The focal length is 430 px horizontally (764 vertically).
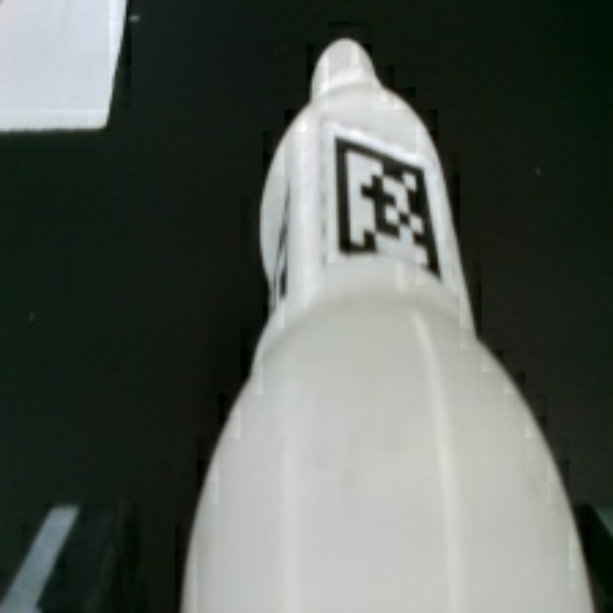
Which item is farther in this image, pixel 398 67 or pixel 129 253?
pixel 398 67

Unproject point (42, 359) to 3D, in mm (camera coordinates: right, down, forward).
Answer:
(-74, 9, 119)

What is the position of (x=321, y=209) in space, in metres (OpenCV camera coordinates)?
(0.002, -0.010, 0.083)

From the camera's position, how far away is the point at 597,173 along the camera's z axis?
14.6cm

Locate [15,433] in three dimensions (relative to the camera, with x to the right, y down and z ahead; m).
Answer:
(-0.076, 0.019, 0.112)

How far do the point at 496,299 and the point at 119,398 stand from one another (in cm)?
10.8

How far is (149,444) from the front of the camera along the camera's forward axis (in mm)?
111

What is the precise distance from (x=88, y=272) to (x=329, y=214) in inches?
3.30

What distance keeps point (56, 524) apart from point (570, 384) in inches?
4.86

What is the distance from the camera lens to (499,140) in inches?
5.91

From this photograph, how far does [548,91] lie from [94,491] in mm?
165

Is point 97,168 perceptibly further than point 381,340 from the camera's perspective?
Yes

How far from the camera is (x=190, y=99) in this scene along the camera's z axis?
0.505 feet

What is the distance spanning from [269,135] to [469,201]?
68 millimetres

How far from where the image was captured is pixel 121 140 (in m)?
0.147

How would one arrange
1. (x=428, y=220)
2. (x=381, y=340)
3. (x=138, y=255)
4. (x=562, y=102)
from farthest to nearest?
(x=562, y=102) → (x=138, y=255) → (x=428, y=220) → (x=381, y=340)

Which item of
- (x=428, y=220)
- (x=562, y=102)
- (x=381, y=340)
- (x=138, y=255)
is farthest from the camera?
(x=562, y=102)

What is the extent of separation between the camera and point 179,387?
117mm

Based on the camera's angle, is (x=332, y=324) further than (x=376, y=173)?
No

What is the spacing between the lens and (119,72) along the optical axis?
0.158 meters

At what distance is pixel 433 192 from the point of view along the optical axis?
0.090m

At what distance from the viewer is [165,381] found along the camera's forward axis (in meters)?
0.117

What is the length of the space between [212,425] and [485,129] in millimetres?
109
